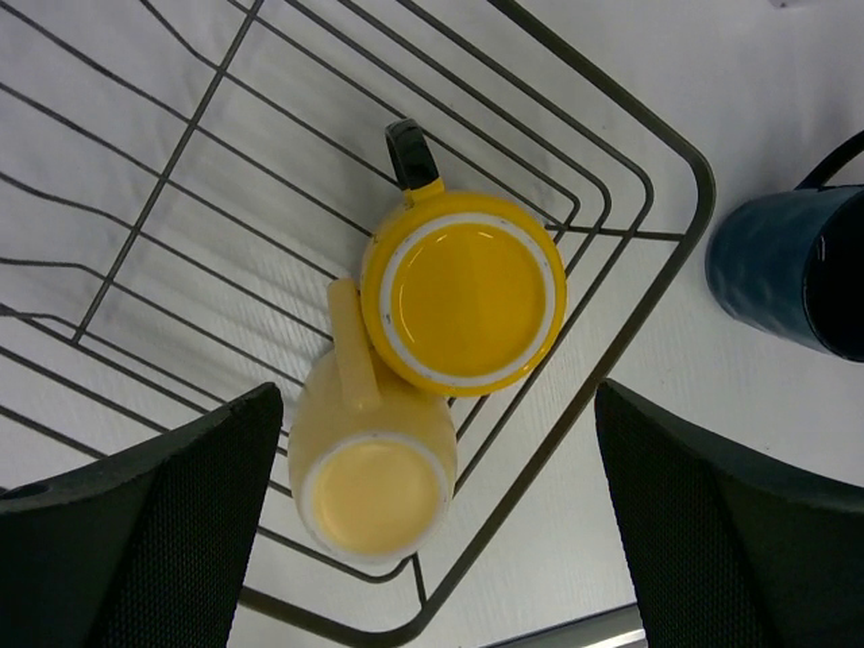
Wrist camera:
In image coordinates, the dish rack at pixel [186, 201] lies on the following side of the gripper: left.
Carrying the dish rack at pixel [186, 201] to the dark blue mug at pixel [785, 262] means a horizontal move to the right in the frame.
